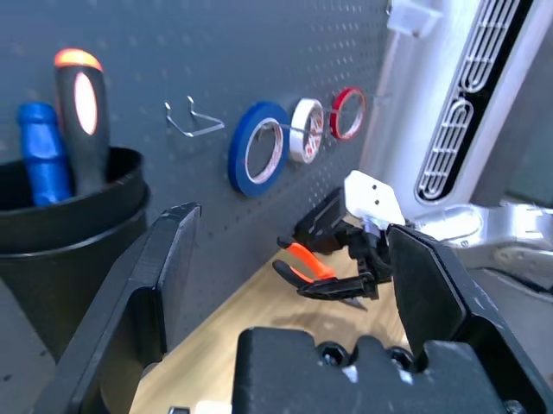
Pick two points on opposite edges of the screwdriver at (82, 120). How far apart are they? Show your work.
Actual span ≈ 2.5 cm
Edges: (61, 123), (107, 117)
Span in pixels = sqrt((107 - 61)^2 + (123 - 117)^2) = 46 px
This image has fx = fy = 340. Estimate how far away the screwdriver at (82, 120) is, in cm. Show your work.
Distance = focal length * actual span / span in pixels = 340 * 2.5 / 46 = 18.5 cm
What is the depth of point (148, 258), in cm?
8.5
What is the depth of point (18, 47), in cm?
18.8
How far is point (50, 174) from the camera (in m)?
0.186
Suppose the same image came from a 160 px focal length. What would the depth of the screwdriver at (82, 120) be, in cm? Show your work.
Distance = focal length * actual span / span in pixels = 160 * 2.5 / 46 = 8.7 cm
